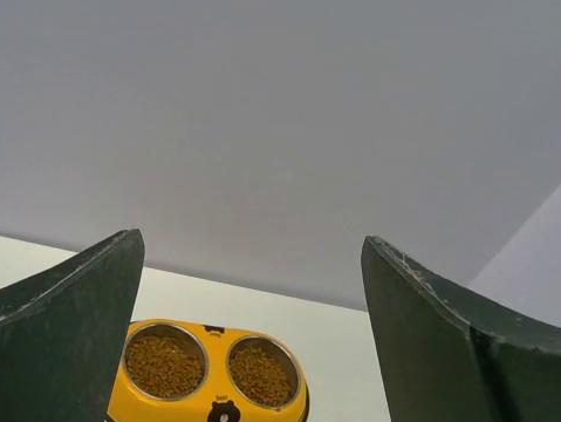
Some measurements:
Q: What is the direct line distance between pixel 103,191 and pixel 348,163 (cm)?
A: 44.5
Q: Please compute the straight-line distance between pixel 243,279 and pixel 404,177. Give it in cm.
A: 39.8
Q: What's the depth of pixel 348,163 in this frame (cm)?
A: 85.8
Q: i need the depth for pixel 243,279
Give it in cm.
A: 99.9
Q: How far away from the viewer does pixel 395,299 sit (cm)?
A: 11.3
